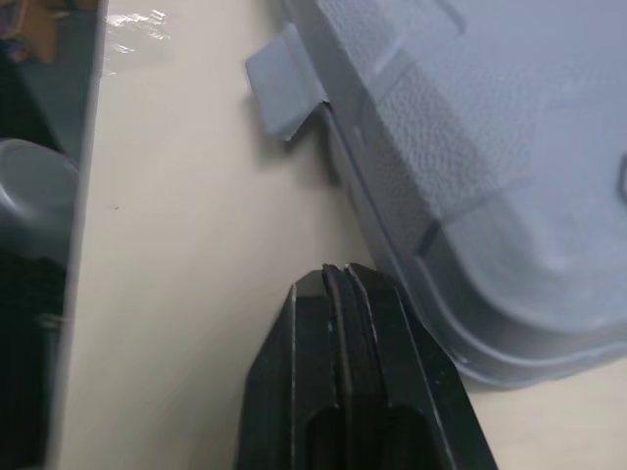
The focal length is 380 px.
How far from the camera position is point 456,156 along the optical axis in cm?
6.2

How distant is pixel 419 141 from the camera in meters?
0.066

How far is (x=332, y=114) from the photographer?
0.097m

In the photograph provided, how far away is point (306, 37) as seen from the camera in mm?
109

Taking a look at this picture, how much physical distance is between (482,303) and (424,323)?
1.4 centimetres

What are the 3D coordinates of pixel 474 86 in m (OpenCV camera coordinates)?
(0.029, -0.027, 0.069)

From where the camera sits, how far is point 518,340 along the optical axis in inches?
2.37

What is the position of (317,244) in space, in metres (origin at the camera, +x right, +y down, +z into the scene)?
(0.001, 0.002, 0.113)

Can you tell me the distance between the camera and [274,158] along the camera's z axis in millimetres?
126

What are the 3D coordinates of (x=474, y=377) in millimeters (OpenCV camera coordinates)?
(31, 27, 74)

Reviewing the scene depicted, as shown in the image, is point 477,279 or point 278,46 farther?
point 278,46

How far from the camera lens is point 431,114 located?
66mm

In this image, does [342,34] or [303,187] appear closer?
[342,34]

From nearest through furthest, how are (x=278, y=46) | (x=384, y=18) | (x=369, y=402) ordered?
(x=369, y=402)
(x=384, y=18)
(x=278, y=46)

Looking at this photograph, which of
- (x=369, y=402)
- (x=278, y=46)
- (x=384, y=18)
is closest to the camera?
(x=369, y=402)

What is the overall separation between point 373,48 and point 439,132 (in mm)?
27

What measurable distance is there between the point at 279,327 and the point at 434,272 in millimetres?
28

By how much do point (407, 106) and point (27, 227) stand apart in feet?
1.001

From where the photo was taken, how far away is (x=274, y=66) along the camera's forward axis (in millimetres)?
117

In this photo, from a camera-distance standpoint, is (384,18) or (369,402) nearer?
(369,402)

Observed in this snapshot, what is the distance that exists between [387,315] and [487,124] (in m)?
0.037

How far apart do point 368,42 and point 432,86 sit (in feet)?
0.067

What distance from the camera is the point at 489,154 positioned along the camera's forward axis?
6.1 centimetres
